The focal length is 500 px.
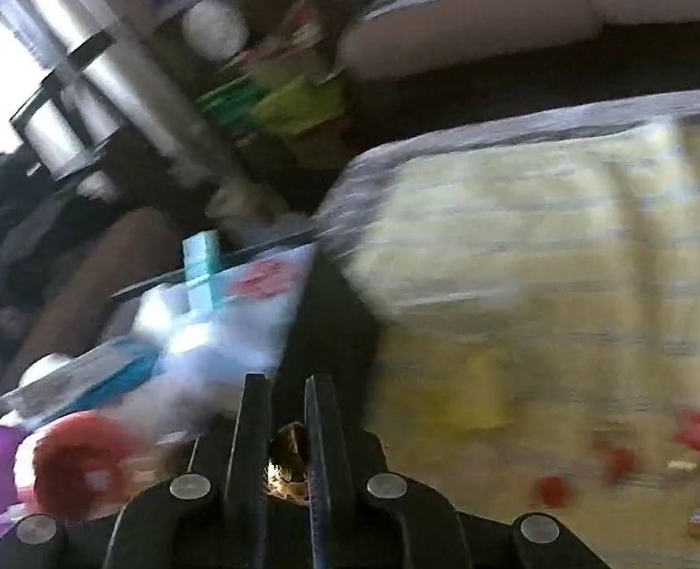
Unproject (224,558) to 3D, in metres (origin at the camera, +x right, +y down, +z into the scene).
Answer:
(-0.018, 0.043, 0.068)

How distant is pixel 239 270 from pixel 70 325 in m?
0.582

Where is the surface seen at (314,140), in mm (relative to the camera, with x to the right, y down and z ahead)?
(-104, -443, 1486)

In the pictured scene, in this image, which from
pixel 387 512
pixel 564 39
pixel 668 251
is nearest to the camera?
pixel 387 512

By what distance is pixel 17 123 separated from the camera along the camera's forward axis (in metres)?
1.185

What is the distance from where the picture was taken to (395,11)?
1.051 metres

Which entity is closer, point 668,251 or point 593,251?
point 668,251

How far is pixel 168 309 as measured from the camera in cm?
44.1

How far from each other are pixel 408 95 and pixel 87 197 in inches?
31.45

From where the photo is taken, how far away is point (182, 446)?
290 millimetres

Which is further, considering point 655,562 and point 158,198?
point 158,198

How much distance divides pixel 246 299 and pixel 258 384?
24.4 centimetres

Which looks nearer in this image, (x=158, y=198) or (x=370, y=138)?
(x=158, y=198)

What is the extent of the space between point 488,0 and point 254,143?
3.183 ft

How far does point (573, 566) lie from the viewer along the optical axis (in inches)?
2.48

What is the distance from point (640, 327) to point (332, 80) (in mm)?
1177

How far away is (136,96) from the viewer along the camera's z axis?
1.574 metres

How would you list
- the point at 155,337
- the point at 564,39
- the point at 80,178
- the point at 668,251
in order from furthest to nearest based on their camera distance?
the point at 80,178 → the point at 564,39 → the point at 155,337 → the point at 668,251

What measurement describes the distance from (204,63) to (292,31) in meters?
0.537

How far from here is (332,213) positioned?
61.8cm

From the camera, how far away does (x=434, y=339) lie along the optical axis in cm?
40.4

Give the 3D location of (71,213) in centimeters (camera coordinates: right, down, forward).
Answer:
(-58.8, -14.7, 92.9)

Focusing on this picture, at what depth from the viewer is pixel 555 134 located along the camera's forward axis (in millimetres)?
496
